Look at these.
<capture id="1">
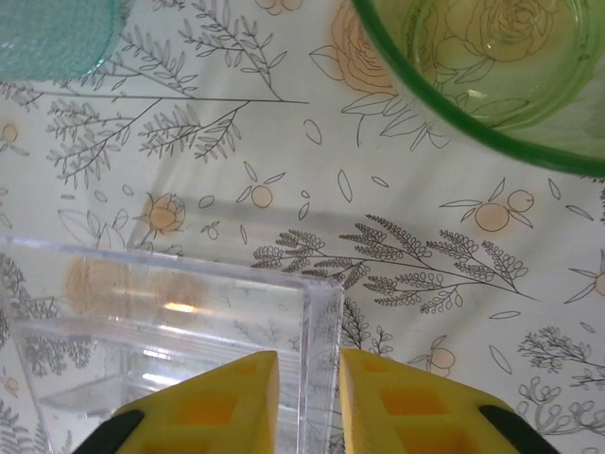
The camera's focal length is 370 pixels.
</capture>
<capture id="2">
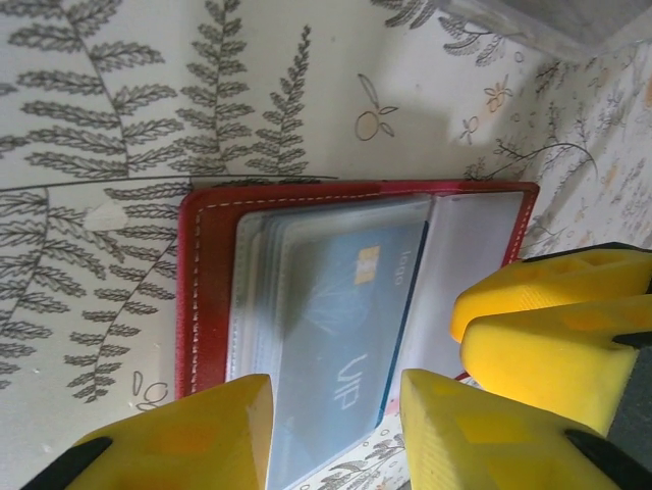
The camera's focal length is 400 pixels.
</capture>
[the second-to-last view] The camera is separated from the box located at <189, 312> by 17.5 cm.
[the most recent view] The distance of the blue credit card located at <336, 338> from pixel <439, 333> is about 6.9 cm.
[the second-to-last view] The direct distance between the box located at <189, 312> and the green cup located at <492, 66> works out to 16.1 cm.
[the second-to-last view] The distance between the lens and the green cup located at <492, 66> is 12.6 cm.
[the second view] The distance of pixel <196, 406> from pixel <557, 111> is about 18.8 cm.
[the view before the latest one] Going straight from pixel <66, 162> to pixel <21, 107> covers 3.4 cm.
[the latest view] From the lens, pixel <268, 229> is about 9.1 cm away.
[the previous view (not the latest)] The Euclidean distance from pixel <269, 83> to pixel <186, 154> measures 4.7 cm.
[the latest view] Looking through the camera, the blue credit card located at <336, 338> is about 11.6 cm away.
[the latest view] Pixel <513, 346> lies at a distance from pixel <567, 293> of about 3.9 cm.
